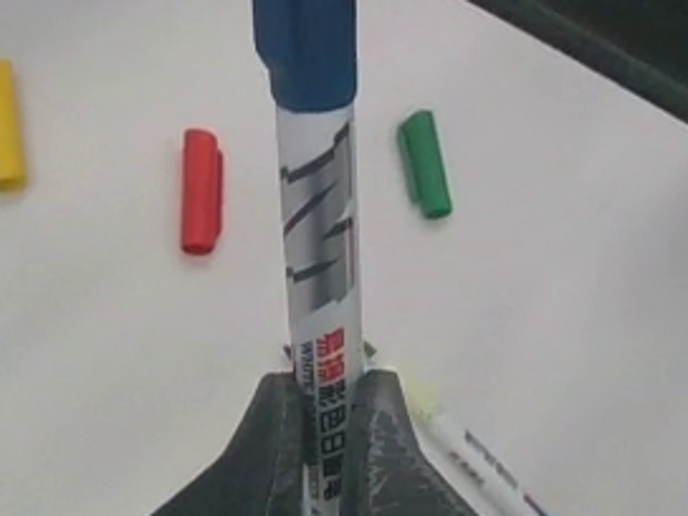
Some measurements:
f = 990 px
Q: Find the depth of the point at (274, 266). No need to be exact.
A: 33 cm.
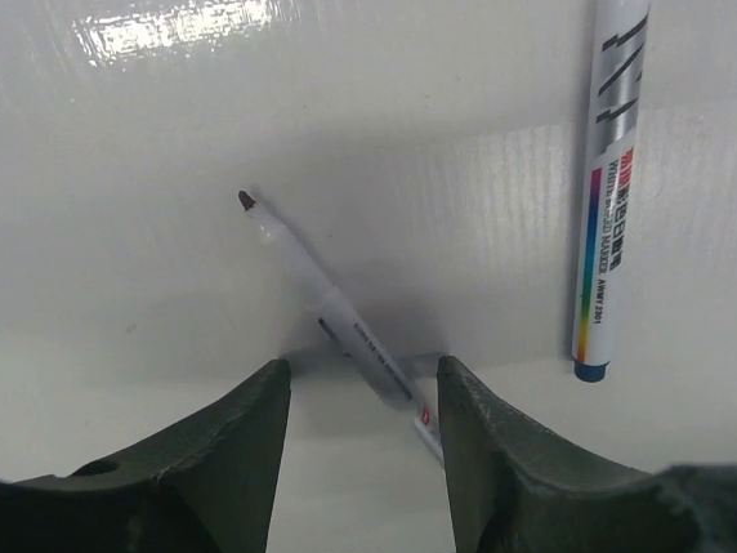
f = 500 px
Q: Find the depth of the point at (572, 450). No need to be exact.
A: 9 cm.
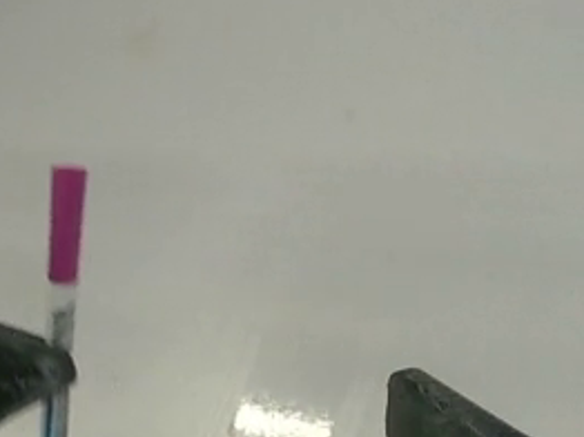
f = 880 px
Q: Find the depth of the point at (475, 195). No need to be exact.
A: 44 cm.
